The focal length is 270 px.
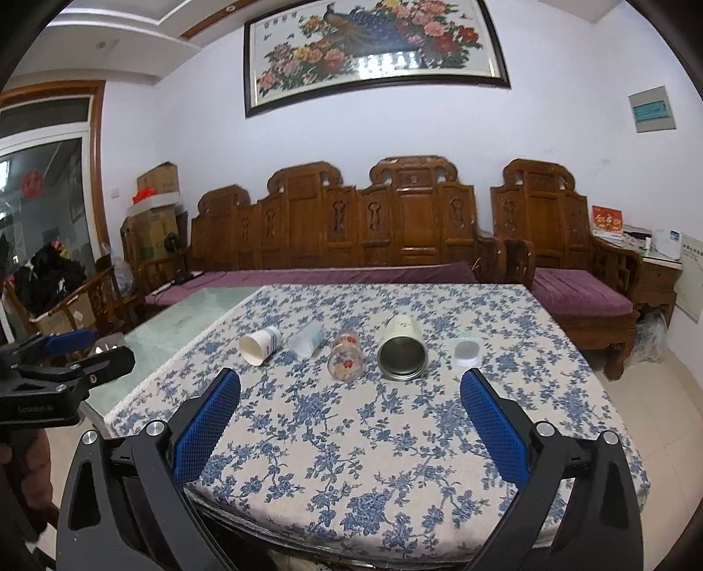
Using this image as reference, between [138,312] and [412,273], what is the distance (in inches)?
78.14

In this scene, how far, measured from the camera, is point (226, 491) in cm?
26.5

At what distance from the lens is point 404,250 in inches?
60.00

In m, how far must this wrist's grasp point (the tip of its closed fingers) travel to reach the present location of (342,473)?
0.26

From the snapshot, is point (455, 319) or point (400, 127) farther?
point (400, 127)

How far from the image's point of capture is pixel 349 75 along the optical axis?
1.31 m

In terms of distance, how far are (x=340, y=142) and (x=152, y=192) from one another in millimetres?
1579

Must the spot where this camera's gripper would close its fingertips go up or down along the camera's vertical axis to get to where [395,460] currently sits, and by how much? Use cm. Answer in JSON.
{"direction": "down", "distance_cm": 18.4}

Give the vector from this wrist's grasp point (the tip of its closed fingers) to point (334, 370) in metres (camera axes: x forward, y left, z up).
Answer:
(0.391, 0.032, -0.109)

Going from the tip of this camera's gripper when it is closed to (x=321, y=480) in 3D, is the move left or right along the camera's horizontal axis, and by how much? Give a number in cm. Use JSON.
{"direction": "left", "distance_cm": 3.8}

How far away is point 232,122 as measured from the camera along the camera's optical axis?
1.61 metres

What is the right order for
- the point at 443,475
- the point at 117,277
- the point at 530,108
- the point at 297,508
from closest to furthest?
the point at 297,508 < the point at 443,475 < the point at 530,108 < the point at 117,277

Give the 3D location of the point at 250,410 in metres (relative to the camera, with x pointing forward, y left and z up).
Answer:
(0.420, 0.173, -0.200)

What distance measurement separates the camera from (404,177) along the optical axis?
4.805ft

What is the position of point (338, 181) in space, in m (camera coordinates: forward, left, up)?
(1.579, 0.069, 0.712)

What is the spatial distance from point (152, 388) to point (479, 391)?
642 mm

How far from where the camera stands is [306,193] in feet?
5.38

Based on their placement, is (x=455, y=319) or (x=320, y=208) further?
(x=320, y=208)

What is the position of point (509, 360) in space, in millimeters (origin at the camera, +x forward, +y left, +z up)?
(471, -322, -130)

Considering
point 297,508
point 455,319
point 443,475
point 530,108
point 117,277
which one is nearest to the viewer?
point 297,508

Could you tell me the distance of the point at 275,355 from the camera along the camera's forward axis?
1.930 ft

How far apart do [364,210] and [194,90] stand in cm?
194.0

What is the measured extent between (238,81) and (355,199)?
1.41 meters

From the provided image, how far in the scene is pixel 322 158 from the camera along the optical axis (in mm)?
1571

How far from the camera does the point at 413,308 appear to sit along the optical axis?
752 mm

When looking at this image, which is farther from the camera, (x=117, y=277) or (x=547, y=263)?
(x=117, y=277)

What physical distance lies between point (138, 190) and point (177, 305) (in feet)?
5.84
